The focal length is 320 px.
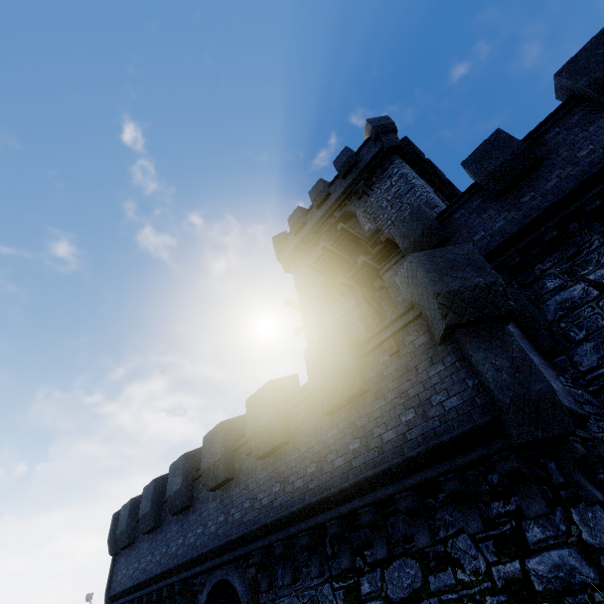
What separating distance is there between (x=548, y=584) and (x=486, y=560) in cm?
81

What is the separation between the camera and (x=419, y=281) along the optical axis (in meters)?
6.41

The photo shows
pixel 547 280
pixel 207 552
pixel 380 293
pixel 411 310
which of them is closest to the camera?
pixel 411 310

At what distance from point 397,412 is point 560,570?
298cm

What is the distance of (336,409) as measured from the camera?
24.8 feet

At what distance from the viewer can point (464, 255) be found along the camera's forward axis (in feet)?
21.2

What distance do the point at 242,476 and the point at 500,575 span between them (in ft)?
23.4

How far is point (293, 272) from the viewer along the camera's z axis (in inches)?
864

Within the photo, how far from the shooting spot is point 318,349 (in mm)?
8218

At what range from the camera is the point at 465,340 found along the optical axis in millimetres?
5617

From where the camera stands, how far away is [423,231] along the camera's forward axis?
10.4 metres

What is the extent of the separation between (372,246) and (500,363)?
11.4 meters

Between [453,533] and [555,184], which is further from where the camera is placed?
[555,184]

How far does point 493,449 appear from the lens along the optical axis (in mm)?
4964

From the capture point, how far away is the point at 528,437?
4.62 meters

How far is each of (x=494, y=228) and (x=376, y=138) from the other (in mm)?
11896

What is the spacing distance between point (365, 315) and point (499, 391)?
8.06m

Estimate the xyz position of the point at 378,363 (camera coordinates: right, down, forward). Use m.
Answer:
(1.76, 1.37, 7.19)

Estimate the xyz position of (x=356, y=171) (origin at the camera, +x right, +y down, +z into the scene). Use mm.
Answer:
(3318, -7929, 19046)

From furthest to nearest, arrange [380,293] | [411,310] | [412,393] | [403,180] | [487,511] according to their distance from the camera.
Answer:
1. [403,180]
2. [380,293]
3. [411,310]
4. [412,393]
5. [487,511]

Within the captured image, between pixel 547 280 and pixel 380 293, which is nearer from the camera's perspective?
pixel 547 280

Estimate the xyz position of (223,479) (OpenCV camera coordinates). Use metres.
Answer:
(-2.48, 5.60, 10.21)
